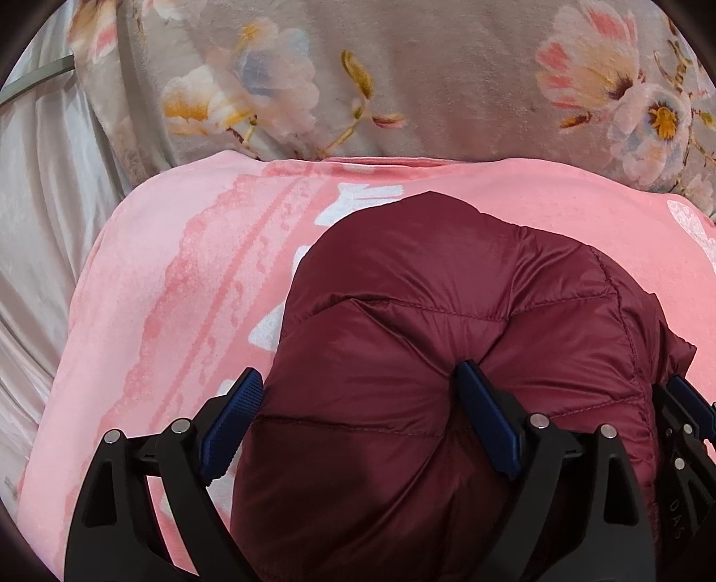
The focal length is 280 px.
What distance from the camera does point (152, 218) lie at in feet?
0.918

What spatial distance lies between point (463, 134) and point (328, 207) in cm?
20.5

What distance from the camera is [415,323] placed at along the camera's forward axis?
110 millimetres

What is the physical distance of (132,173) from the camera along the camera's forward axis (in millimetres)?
317

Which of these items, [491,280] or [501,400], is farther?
[491,280]

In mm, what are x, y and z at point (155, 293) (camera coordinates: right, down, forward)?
(-212, 2, 234)

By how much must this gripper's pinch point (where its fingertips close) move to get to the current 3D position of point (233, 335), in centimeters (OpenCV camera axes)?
(-10.3, 0.2, 8.1)

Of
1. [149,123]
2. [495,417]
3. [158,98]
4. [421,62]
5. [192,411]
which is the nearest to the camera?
[495,417]

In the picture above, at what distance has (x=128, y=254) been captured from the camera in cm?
25.7

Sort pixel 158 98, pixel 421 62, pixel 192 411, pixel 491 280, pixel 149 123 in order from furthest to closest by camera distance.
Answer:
pixel 149 123 > pixel 158 98 > pixel 421 62 > pixel 192 411 > pixel 491 280

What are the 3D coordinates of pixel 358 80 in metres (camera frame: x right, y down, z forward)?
(0.001, -0.260, 0.268)

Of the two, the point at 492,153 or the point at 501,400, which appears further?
the point at 492,153

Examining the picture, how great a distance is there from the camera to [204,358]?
201 mm

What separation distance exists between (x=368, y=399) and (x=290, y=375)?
0.108 feet

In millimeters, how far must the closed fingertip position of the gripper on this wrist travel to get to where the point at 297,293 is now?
49

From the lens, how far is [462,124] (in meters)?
0.290

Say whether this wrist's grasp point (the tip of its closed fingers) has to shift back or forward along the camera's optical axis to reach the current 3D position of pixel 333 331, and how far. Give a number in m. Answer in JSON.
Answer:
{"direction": "back", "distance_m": 0.020}

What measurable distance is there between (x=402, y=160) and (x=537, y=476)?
0.383 metres

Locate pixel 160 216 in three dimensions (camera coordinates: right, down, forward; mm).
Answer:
(-253, -97, 281)

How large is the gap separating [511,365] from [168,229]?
35.1 cm

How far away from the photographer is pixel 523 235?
0.413 feet

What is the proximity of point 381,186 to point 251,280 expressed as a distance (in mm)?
199

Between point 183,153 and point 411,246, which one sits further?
point 183,153

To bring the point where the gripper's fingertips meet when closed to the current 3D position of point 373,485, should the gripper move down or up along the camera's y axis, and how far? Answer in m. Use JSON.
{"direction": "down", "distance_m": 0.030}

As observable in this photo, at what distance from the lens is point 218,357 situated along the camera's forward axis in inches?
7.88

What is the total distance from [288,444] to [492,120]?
0.385 metres

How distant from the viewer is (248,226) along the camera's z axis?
27.9 cm
